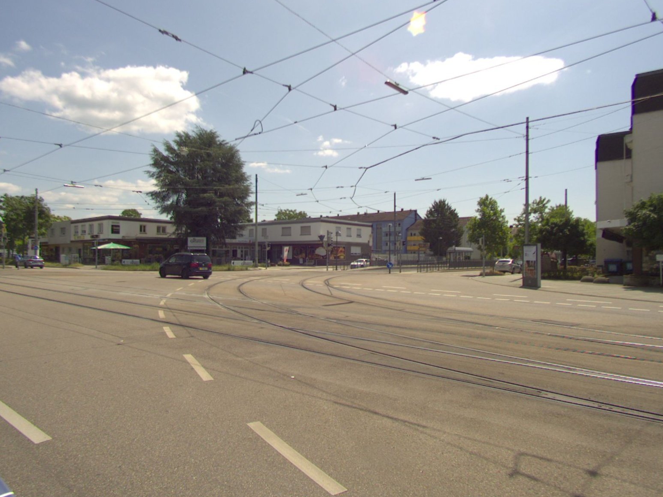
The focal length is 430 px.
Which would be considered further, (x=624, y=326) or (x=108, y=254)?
(x=108, y=254)

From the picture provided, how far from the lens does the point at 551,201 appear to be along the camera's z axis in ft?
178

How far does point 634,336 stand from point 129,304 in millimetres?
12768

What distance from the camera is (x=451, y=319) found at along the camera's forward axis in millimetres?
10549

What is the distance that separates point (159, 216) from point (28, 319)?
48.7m

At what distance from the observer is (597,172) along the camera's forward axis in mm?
40328

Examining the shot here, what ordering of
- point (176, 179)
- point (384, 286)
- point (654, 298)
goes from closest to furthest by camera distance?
1. point (654, 298)
2. point (384, 286)
3. point (176, 179)

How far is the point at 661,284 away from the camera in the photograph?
73.1 feet

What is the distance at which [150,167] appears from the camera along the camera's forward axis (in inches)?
2142

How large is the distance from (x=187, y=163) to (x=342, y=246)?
2672cm

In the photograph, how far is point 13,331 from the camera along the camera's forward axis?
779 cm

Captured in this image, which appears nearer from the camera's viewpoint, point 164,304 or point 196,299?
point 164,304

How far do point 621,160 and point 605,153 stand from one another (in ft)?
4.55

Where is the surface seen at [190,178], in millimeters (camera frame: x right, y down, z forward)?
(-18419, -8825, 54642)

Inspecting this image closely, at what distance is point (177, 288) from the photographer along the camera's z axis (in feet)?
64.2

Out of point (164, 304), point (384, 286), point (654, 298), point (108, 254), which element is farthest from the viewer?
point (108, 254)

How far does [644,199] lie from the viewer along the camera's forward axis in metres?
26.8

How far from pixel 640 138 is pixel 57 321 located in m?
31.5

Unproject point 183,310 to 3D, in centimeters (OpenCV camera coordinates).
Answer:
(-397, 163, 1132)

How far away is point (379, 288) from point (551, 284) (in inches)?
415

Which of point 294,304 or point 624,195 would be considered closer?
point 294,304

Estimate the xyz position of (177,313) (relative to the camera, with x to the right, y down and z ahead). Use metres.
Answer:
(-4.03, 1.65, 11.03)

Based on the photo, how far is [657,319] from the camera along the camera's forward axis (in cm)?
1133
